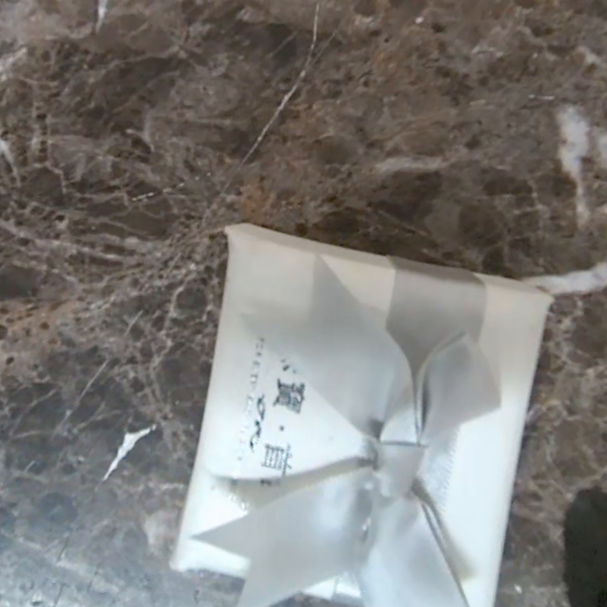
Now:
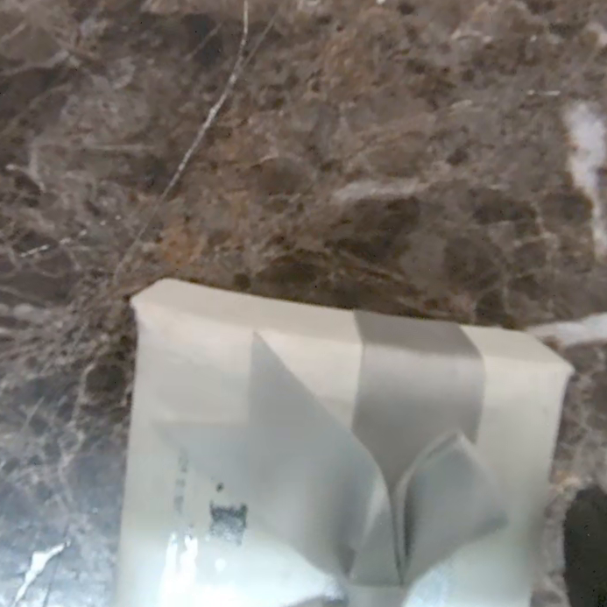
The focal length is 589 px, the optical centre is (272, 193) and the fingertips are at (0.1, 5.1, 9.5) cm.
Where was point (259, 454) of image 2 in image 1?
[317, 341]
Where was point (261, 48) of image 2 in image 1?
[325, 52]
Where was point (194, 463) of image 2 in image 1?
[268, 347]
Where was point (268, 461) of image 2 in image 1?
[323, 348]
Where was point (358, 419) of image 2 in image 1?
[390, 322]
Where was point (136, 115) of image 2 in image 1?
[227, 97]
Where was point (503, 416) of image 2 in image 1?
[499, 328]
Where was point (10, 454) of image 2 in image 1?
[114, 353]
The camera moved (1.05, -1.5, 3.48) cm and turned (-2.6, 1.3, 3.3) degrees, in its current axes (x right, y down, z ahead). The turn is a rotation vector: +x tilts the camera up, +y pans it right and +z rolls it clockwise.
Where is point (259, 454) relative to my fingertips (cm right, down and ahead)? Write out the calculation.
In image 1: (317, 341)
Lens distortion: small
Corrected for the turn = (317, 341) rotated by (2.6, -1.3, -3.3) degrees = (311, 310)
Shift in y = 310 - 454 = -144 px
Pixels from centre = 310 - 193 = 117 px
Depth = (focal length * move down - pixels from centre * move ahead) / shift = (589 * (-1.5) - 117 * 3.48) / (-144) = (-883.5 - 407.16) / (-144) = -1290.66 / (-144) = 9.0 cm
Right of the camera ~ -0.2 cm
Down from the camera ~ 3.7 cm
From the fingertips = (right, down, depth) - fingertips = (-0.2, 3.7, 9.0) - (0.1, 5.1, 9.5) = (-0.3, -1.4, -0.5) cm
Between the fingers? maybe
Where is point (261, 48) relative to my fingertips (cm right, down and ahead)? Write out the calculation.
In image 1: (325, 52)
Lens distortion: small
Corrected for the turn = (325, 52) rotated by (2.6, -1.3, -3.3) degrees = (303, 21)
Shift in x = 303 - 261 = 42 px
Pixels from centre = 303 - 272 = 31 px
Depth = (focal length * move right - pixels from centre * move ahead) / shift = (589 * 1.05 - 31 * 3.48) / 42 = (618.45 - 107.88) / 42 = 510.57 / 42 = 12.2 cm
Right of the camera ~ -0.2 cm
Down from the camera ~ -2.8 cm
From the fingertips = (right, down, depth) - fingertips = (-0.2, -2.8, 12.2) - (0.1, 5.1, 9.5) = (-0.3, -7.9, 2.7) cm
Between the fingers? no
